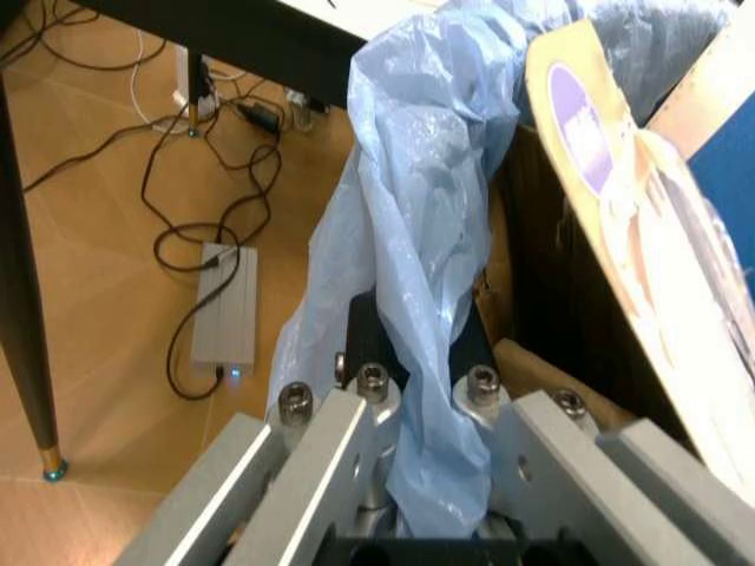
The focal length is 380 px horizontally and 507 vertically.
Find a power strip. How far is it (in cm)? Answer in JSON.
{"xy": [224, 311], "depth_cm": 89.5}
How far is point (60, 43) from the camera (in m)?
1.137
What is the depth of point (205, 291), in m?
0.902
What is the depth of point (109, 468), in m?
0.721
